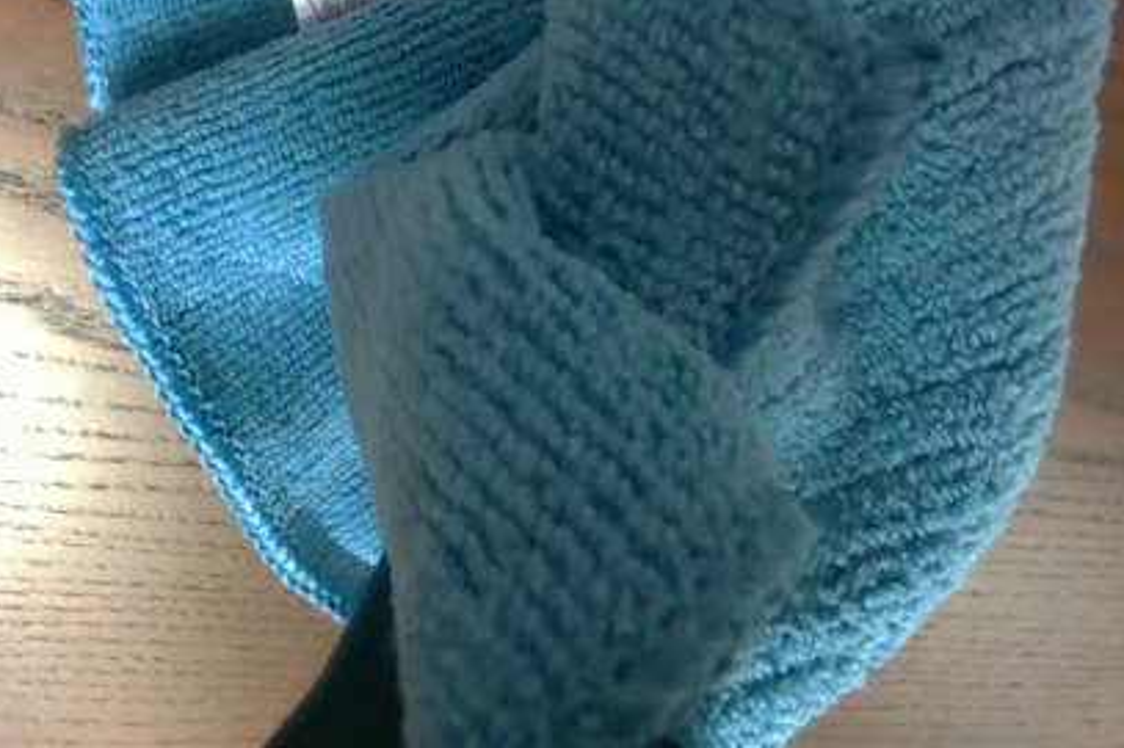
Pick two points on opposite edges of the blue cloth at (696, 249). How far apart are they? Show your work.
Actual size ≈ 12.2 cm
Edge pixels: (86, 249), (1078, 249)
Size in the image = 1078 - 86 = 992 px
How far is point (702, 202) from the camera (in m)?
0.08
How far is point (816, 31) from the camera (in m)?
0.08
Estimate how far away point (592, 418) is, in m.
0.07
